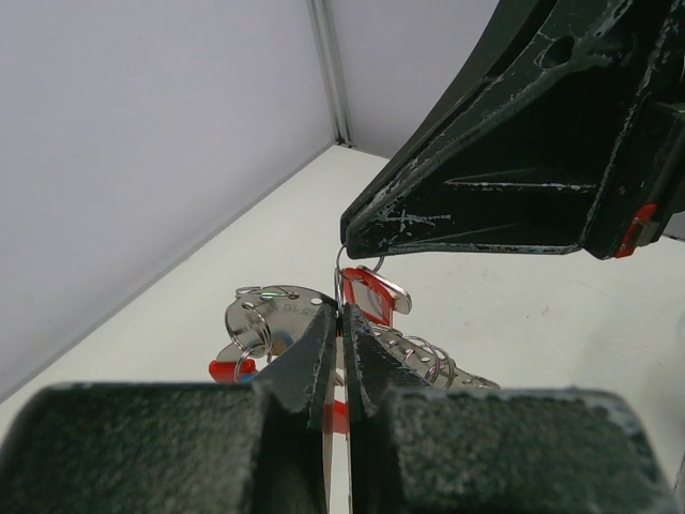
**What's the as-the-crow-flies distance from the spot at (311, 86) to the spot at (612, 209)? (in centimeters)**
80.4

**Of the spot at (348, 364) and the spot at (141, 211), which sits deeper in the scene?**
spot at (141, 211)

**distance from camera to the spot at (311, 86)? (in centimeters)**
84.6

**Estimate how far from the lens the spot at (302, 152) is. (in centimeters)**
89.3

